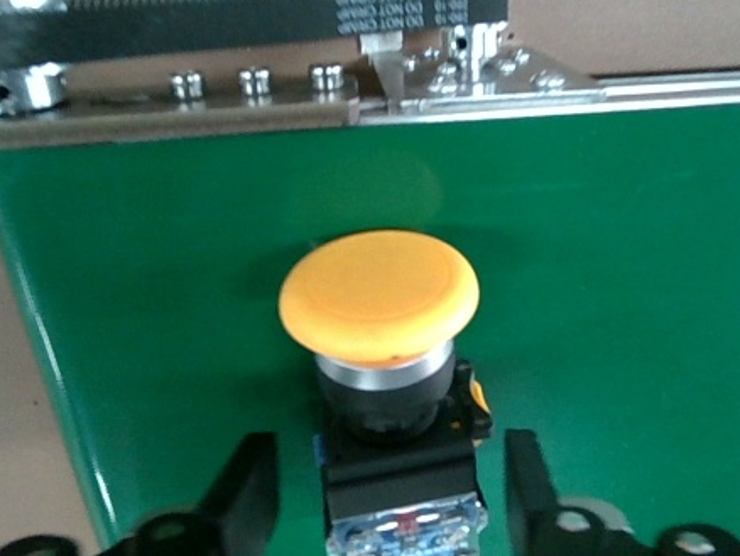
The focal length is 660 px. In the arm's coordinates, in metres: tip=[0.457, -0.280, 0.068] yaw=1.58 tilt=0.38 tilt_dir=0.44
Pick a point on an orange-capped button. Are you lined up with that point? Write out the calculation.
Orange-capped button: pixel (380, 311)
Going straight down, the gripper lands at: (391, 464)
Error right in the image ~ -0.001 m
Error up in the image ~ 0.051 m
Image right, in the arm's axes = (cos(yaw), sin(yaw)) = (cos(1.58), sin(1.58)) = (-0.009, 1.000)
Image up, in the arm's axes = (-sin(yaw), cos(yaw)) = (-1.000, -0.009)
Move = error right * image right + error up * image up = -0.001 * (-0.009, 1.000) + 0.051 * (-1.000, -0.009) = (-0.051, -0.001) m
New position = tip + move = (0.457, -0.280) + (-0.051, -0.001) = (0.406, -0.281) m
Length of the move = sqrt((-0.051)**2 + (-0.001)**2) = 0.051 m
Lined up (within 0.02 m)? 0.051 >= 0.02, so no
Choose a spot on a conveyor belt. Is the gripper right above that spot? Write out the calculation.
Conveyor belt: pixel (698, 294)
Going straight down, the gripper lands at: (391, 464)
Error right in the image ~ 0.081 m
Error up in the image ~ 0.034 m
Image right, in the arm's axes = (cos(yaw), sin(yaw)) = (cos(1.58), sin(1.58)) = (-0.009, 1.000)
Image up, in the arm's axes = (-sin(yaw), cos(yaw)) = (-1.000, -0.009)
Move = error right * image right + error up * image up = 0.081 * (-0.009, 1.000) + 0.034 * (-1.000, -0.009) = (-0.035, 0.081) m
New position = tip + move = (0.457, -0.280) + (-0.035, 0.081) = (0.422, -0.199) m
Length of the move = sqrt((-0.035)**2 + 0.081**2) = 0.088 m
Lined up (within 0.02 m)? 0.088 >= 0.02, so no
